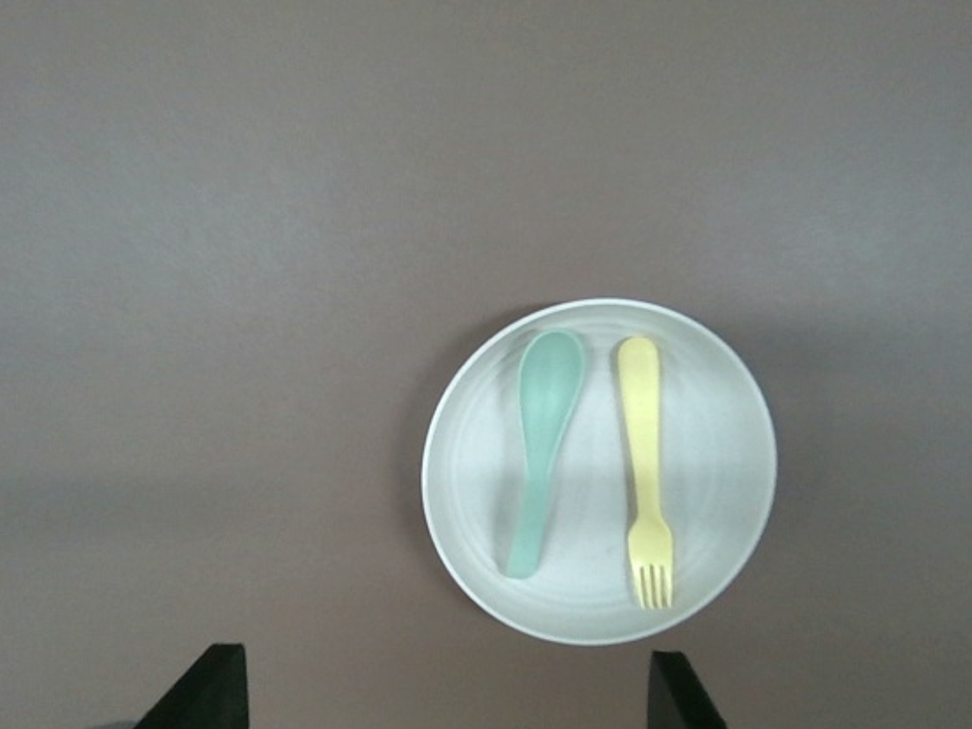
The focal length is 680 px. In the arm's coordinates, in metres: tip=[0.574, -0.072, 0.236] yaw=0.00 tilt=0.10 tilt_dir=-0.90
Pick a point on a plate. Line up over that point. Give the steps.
Plate: at (728, 472)
Going straight down, the gripper lands at: (449, 474)
Error right in the image ≈ 0.164 m
Error up in the image ≈ -0.004 m
Image right, in the arm's axes = (cos(yaw), sin(yaw)) = (cos(0.00), sin(0.00)) = (1.000, 0.000)
Image up, in the arm's axes = (-sin(yaw), cos(yaw)) = (0.000, 1.000)
Move = error right * image right + error up * image up = 0.164 * (1.000, 0.000) + (-0.004) * (0.000, 1.000) = (0.164, -0.004) m
New position = tip + move = (0.574, -0.072) + (0.164, -0.004) = (0.738, -0.076) m
Length of the move = sqrt(0.164^2 + (-0.004)^2) = 0.164 m
Lined up already (within 0.02 m)? 0.164 >= 0.02, so no
